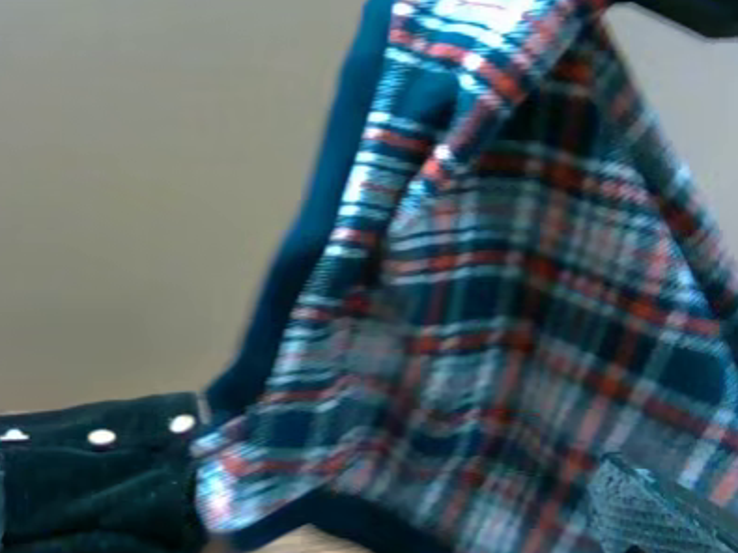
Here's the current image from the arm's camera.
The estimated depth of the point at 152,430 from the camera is 20.9 inches.
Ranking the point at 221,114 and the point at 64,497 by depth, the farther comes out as the point at 221,114.
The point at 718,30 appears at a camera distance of 8.1 inches.
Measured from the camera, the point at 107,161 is 22.9 inches away.
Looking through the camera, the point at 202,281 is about 25.3 inches away.
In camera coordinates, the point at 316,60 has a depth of 22.9 inches.
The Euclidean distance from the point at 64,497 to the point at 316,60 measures 17.5 inches.
